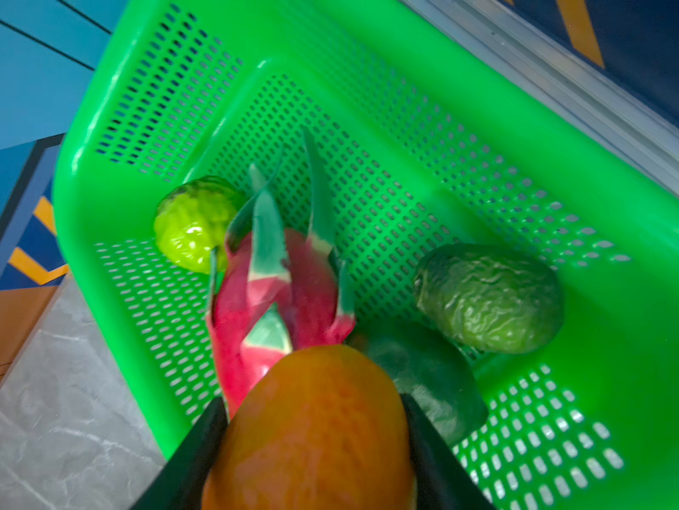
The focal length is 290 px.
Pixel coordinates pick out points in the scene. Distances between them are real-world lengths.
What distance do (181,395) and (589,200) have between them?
0.808 ft

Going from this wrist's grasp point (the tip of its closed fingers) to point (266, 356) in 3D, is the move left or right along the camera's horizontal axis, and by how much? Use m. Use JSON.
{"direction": "left", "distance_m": 0.030}

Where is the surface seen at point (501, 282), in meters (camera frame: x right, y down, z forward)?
(0.082, 0.013, 0.153)

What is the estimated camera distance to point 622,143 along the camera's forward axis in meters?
0.222

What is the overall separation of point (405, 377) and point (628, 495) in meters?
0.086

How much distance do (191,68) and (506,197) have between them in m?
0.252

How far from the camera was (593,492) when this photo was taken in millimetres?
121

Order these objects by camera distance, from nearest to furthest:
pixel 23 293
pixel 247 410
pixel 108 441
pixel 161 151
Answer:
pixel 247 410 → pixel 161 151 → pixel 108 441 → pixel 23 293

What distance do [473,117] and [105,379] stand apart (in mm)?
469

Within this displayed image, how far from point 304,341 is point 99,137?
0.231 m

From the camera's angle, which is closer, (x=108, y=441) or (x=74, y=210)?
(x=74, y=210)

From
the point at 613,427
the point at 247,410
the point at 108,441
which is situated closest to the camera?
the point at 247,410

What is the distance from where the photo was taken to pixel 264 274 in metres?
0.154

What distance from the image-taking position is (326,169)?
0.239 metres

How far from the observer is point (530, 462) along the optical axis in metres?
0.145

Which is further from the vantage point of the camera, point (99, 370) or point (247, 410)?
point (99, 370)

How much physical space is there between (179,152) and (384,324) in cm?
24.4

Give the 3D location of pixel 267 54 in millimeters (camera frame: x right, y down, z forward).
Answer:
(-65, -168, 247)

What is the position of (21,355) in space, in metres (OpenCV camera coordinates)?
(-0.506, 0.150, 0.417)

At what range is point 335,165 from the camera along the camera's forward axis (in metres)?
0.237

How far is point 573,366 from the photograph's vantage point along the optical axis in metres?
0.165

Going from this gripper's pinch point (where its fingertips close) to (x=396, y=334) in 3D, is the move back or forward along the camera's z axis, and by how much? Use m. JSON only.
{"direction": "forward", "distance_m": 0.085}

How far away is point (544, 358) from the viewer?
0.609ft

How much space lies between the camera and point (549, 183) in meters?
0.119

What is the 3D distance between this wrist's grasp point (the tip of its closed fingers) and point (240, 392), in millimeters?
84

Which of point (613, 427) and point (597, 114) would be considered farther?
point (597, 114)

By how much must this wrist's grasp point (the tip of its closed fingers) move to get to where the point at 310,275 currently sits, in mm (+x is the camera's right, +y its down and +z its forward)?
(-10, -36, 80)
